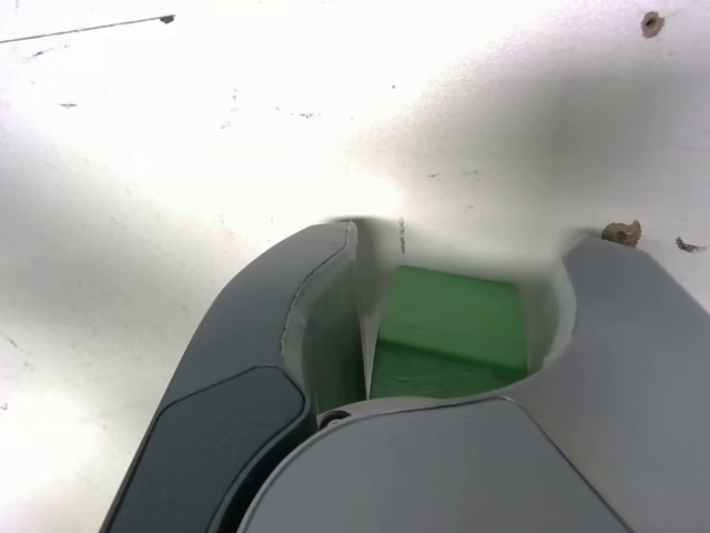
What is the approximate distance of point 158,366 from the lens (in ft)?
0.704

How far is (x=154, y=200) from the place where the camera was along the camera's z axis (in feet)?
0.529

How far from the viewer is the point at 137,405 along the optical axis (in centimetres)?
23.9

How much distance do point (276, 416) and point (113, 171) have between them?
0.133 metres

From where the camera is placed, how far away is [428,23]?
11.0 centimetres

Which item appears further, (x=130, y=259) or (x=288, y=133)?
(x=130, y=259)

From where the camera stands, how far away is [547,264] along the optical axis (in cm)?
13.6

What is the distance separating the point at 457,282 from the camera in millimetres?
139

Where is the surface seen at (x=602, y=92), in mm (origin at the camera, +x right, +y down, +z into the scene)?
(64, -44, 109)

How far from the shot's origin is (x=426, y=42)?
0.369 feet

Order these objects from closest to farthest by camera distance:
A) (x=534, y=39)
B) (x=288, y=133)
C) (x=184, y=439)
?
1. (x=184, y=439)
2. (x=534, y=39)
3. (x=288, y=133)

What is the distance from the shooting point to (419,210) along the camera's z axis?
5.42 inches

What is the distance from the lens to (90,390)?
0.243 meters

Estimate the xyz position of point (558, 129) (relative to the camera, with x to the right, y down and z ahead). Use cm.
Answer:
(5.6, -3.7, 11.5)

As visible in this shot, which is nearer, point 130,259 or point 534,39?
point 534,39

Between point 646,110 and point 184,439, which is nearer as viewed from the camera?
point 184,439

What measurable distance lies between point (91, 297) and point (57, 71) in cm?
10.0

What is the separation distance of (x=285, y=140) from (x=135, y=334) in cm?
13.0

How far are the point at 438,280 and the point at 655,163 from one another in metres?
0.067

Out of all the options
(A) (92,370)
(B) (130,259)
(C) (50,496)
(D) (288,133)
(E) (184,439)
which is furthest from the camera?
(C) (50,496)

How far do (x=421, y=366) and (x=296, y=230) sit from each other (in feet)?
0.213

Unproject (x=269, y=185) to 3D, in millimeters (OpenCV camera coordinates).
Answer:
(-28, -27, 146)
